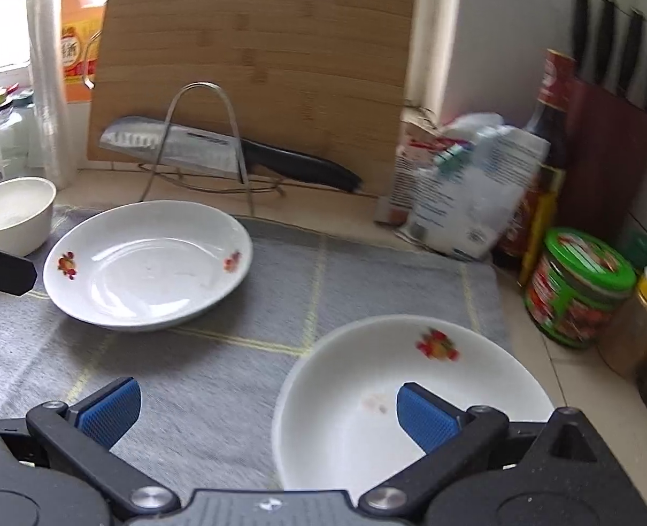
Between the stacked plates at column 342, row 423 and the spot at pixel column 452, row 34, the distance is 42.6 cm.
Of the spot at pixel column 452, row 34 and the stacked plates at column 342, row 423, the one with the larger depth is the spot at pixel column 452, row 34.
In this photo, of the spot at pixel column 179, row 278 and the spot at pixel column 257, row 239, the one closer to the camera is the spot at pixel column 179, row 278.
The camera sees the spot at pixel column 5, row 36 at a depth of 50.8 cm.
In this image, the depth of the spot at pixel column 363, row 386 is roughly 25.5 cm.
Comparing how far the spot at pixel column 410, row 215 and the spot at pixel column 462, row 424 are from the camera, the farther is the spot at pixel column 410, row 215.
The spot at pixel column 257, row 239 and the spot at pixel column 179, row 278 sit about 10.0 cm from each other.
